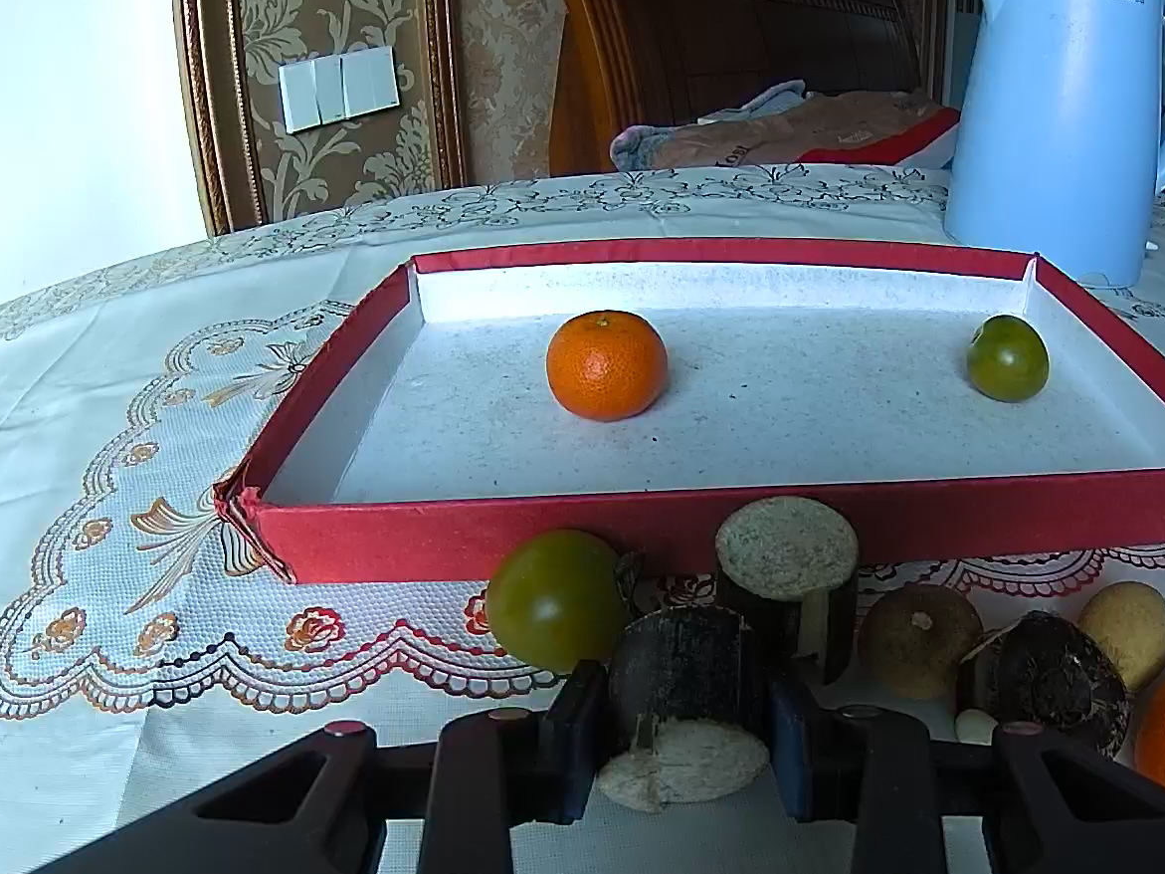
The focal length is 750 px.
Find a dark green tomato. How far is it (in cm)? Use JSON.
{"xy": [555, 608], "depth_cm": 16.1}
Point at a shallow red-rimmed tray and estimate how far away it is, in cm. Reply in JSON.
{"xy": [418, 451], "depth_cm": 25.3}
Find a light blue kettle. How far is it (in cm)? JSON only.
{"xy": [1065, 158], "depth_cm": 38.7}
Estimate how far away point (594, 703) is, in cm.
12.8
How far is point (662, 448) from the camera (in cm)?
25.4
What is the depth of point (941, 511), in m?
0.191
